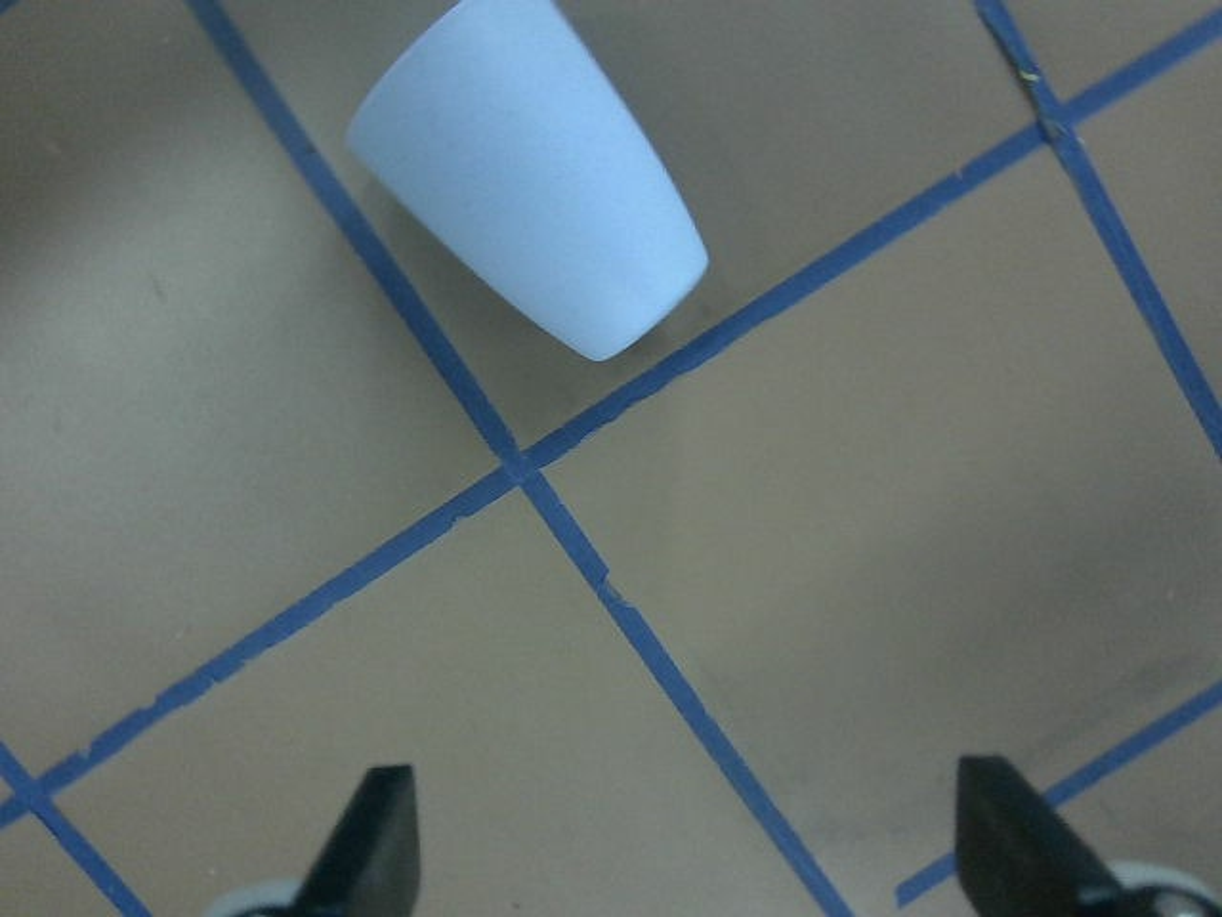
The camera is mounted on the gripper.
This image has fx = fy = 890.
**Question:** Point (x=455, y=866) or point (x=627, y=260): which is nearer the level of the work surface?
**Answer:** Point (x=455, y=866).

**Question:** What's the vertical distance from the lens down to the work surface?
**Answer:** 0.343 m.

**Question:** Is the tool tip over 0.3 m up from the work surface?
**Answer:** Nope.

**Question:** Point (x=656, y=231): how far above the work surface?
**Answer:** 0.061 m.

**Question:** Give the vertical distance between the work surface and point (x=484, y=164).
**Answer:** 0.071 m.

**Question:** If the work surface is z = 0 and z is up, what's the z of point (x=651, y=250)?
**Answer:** 0.062 m.

